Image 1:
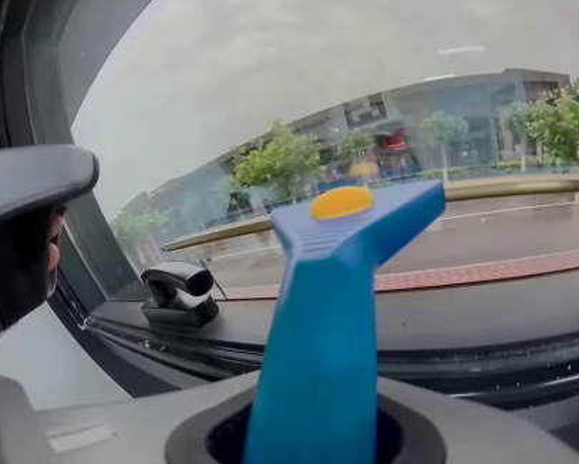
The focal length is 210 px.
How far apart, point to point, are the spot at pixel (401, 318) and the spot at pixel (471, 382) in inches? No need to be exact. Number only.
2
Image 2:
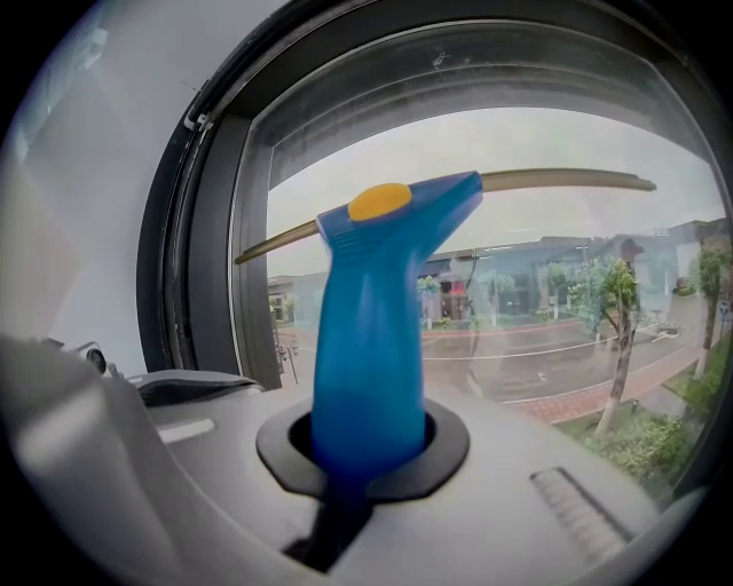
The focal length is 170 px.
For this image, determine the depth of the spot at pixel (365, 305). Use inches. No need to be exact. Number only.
2
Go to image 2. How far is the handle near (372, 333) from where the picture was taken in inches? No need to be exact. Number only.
2
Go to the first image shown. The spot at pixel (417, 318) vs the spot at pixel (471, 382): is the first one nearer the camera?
no
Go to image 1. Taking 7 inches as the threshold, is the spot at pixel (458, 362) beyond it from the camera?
no
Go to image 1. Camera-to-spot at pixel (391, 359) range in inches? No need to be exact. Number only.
4
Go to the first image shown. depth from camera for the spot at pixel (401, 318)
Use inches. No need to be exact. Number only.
5
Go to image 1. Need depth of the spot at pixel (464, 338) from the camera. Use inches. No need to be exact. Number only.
3
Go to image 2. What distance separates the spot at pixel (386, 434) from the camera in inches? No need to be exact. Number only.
2
